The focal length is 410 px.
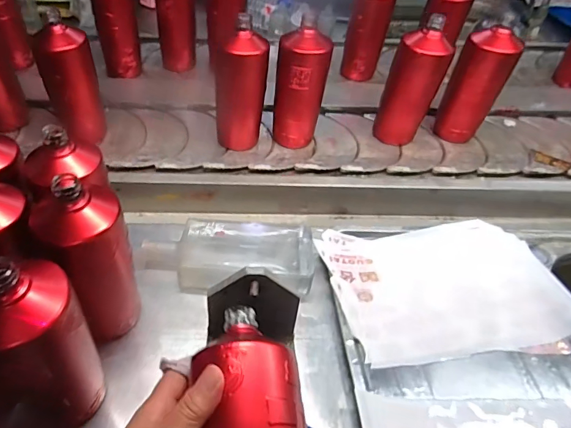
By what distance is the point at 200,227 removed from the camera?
547mm

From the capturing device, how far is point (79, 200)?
35.3 cm

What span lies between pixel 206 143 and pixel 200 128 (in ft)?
0.171

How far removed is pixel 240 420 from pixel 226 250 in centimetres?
27.4

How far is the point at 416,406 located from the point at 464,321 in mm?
142

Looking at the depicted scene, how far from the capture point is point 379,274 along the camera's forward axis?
0.584 meters

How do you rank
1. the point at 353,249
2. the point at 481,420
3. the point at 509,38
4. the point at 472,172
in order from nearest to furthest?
the point at 481,420 → the point at 353,249 → the point at 509,38 → the point at 472,172

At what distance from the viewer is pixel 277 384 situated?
29.8cm

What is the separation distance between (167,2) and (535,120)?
768mm

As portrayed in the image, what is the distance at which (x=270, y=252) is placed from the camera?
537mm

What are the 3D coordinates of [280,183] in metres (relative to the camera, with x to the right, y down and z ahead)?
(-0.011, -0.051, 0.661)

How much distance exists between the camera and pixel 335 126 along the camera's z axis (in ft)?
2.592

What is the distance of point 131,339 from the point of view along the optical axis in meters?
0.481

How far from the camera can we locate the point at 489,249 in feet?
2.038

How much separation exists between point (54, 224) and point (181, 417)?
210mm

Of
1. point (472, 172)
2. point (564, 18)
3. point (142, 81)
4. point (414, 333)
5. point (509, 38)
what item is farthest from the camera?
point (564, 18)

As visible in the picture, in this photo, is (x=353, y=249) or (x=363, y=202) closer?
(x=353, y=249)

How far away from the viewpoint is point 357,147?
75.0 cm

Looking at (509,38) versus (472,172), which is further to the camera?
(472,172)

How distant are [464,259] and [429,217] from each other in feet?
0.432

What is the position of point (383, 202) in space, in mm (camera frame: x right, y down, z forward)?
(158, -20, 695)

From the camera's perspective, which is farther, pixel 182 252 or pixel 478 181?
pixel 478 181

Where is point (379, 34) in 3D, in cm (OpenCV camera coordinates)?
(19.0, -37.4, 85.9)
